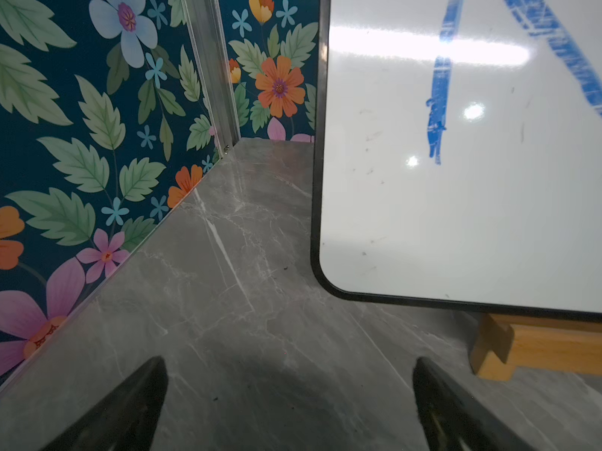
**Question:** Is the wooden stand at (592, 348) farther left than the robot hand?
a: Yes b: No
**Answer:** b

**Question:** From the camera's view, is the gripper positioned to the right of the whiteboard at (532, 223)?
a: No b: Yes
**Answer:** a

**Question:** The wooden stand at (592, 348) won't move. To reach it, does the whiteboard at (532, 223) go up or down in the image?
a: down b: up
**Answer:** a

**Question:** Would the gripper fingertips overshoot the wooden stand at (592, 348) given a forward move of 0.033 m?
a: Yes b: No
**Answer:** a

